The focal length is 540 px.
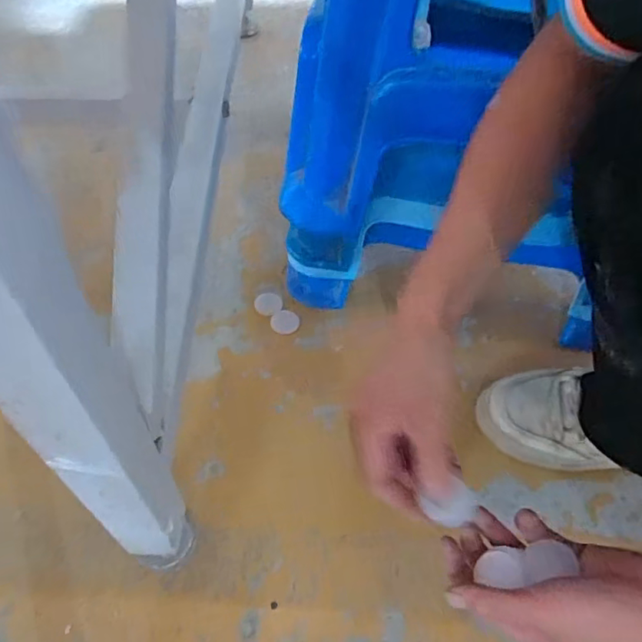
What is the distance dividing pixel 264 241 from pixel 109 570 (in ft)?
1.407

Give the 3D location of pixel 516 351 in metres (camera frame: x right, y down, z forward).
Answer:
(0.217, 0.034, 0.625)

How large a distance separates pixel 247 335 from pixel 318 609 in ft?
0.940

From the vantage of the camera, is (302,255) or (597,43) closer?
(597,43)

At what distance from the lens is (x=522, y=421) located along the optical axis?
513mm

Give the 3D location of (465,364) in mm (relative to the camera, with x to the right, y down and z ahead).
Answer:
(158, 48, 612)

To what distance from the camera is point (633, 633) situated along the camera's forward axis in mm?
303

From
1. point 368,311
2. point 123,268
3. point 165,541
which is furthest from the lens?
point 368,311

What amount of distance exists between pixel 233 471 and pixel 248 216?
37.2cm

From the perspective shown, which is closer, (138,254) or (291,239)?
(138,254)

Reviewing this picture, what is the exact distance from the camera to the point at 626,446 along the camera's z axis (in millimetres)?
490

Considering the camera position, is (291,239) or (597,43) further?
(291,239)

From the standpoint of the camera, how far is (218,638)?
437mm

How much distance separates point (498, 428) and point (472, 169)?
0.880ft

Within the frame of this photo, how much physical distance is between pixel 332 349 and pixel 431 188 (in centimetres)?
20.6

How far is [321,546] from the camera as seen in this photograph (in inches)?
19.43

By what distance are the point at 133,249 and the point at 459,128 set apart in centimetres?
26.6

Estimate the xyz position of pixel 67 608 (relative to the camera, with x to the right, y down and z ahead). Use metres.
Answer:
(-0.214, 0.242, 0.443)

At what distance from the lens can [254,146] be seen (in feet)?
2.695

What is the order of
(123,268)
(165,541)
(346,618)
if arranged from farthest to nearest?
(346,618)
(165,541)
(123,268)

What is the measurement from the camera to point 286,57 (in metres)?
0.972

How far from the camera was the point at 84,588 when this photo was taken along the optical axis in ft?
1.482

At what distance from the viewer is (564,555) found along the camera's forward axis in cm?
37.2
